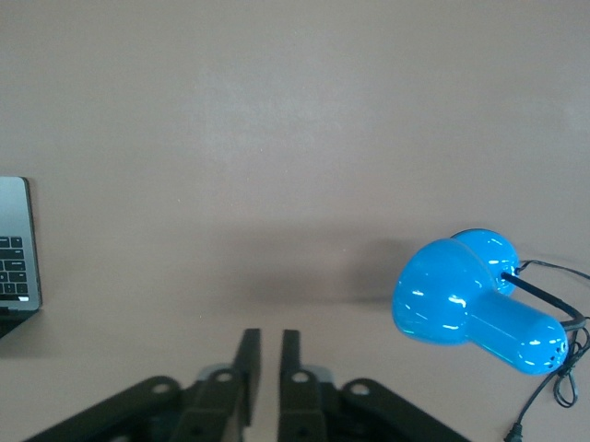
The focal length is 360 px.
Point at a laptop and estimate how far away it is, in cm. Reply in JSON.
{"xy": [19, 272], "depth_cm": 55.1}
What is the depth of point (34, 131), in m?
0.526
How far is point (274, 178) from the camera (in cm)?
54.6
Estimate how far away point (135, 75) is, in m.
0.517
